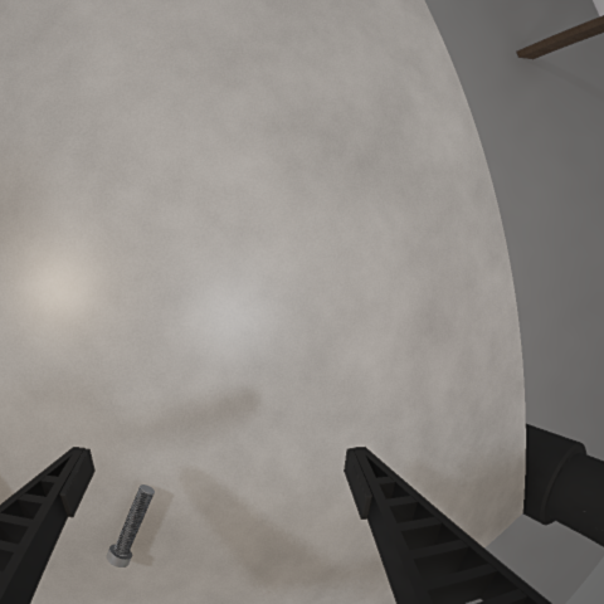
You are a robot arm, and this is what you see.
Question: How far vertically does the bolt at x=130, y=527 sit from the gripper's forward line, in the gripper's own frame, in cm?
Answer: 5.7 centimetres down

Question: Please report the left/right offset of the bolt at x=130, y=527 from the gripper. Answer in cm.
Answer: 4.5 centimetres left

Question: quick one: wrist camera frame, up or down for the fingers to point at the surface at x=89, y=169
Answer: up

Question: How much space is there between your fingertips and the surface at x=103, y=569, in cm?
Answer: 11.5 centimetres

